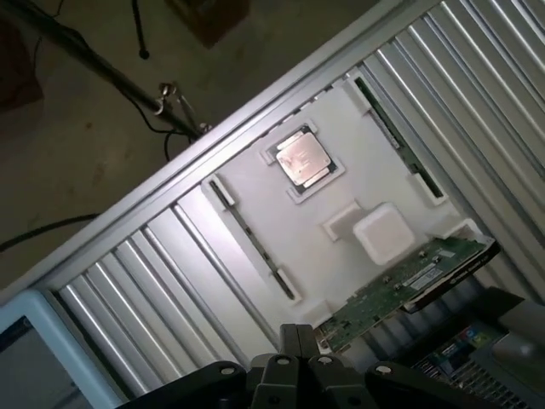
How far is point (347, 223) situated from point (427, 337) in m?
0.134

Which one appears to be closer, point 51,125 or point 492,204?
point 492,204

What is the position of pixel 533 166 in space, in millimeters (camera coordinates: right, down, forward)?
(265, -42, 335)

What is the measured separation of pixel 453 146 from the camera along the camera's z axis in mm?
337

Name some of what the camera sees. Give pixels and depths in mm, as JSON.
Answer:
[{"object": "white tray", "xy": [366, 162], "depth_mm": 332}, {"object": "ram", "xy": [253, 239], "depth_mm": 330}]

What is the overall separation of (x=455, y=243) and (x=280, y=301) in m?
0.172

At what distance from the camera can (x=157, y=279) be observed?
352 millimetres

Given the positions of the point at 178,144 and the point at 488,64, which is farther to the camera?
the point at 178,144

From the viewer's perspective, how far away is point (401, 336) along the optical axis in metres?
0.340

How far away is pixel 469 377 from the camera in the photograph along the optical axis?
265 millimetres

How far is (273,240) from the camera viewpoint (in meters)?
0.336

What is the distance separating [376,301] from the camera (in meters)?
0.283

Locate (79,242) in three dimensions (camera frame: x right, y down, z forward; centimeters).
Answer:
(-20.3, 3.6, 35.1)

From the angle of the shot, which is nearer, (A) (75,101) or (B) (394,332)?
(B) (394,332)

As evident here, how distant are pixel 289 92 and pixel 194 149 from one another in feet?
0.374

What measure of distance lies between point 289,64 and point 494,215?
1.013m

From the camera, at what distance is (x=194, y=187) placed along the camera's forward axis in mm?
351

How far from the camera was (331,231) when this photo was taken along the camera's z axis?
32.8 centimetres
